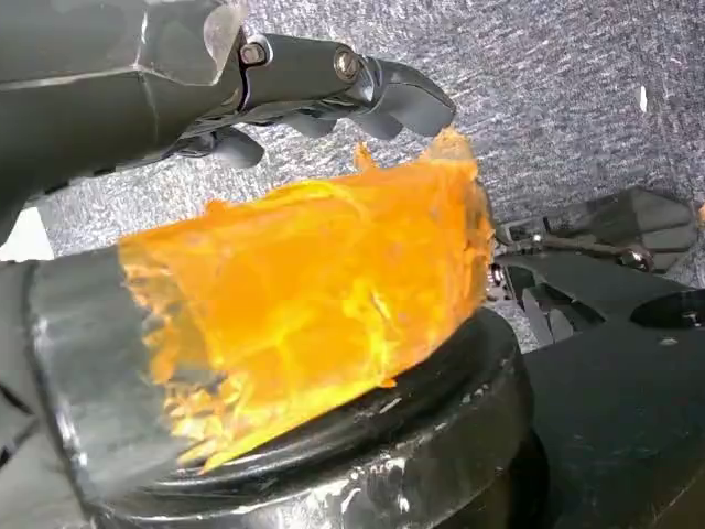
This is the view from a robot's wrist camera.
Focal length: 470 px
Depth reading at the spot at pixel 610,198? [cm]
=> roughly 52.9 cm
Depth reading at the spot at pixel 379,449? [cm]
=> roughly 8.2 cm
Depth reading at the spot at pixel 484,467? [cm]
=> roughly 9.1 cm
Depth reading at the spot at pixel 581,421? [cm]
=> roughly 13.7 cm
Depth reading at the spot at pixel 95,240? [cm]
=> roughly 100.1 cm
Depth reading at the spot at pixel 684,470? [cm]
=> roughly 11.6 cm
How far away from the viewer does the spot at pixel 624,146 sit? [cm]
=> roughly 52.1 cm
